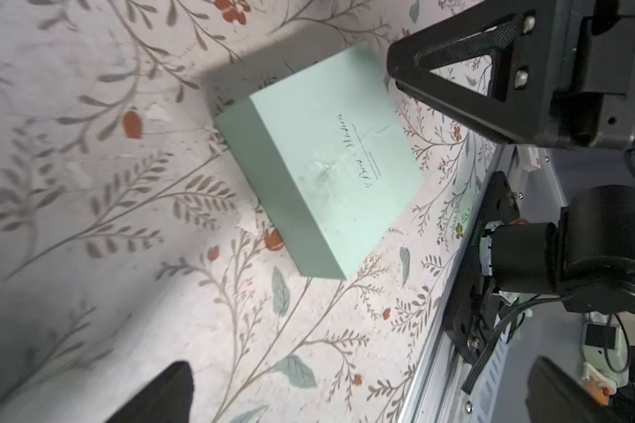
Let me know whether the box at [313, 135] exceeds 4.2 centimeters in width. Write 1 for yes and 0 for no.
1
